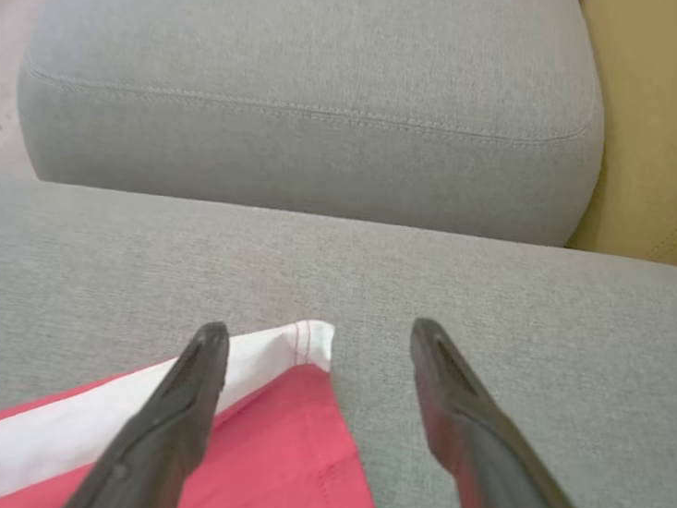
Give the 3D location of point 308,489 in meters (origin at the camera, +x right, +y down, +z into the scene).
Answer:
(-0.012, 0.093, 0.170)

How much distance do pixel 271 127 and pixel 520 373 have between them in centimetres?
27.7

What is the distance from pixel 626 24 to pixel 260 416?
0.501m

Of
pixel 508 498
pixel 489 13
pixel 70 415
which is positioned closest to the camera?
pixel 508 498

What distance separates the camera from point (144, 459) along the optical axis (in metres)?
0.066

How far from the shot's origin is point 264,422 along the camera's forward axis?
18.5 centimetres

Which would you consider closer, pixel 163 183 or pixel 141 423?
pixel 141 423

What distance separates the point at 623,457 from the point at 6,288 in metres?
0.309

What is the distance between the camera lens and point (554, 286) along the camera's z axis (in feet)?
0.869

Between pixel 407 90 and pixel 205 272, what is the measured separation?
24.3cm

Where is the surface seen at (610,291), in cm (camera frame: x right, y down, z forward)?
(15.7, 2.2, 26.9)

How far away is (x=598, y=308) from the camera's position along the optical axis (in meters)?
0.258

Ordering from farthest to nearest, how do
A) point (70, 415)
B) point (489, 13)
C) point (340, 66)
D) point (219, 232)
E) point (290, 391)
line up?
point (489, 13) > point (340, 66) > point (219, 232) > point (290, 391) > point (70, 415)

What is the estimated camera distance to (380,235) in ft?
0.915

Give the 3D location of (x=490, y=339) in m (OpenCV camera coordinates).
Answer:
(0.077, 0.044, 0.233)

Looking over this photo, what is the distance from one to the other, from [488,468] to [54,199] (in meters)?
0.293

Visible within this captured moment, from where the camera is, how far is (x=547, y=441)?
20.1cm

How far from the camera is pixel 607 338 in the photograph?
24.3 cm

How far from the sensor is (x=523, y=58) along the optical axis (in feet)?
1.397

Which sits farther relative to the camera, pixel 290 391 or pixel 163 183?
pixel 163 183

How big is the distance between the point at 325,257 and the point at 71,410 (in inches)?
5.78

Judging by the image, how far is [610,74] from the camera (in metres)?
0.468

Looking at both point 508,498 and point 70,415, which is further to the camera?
point 70,415
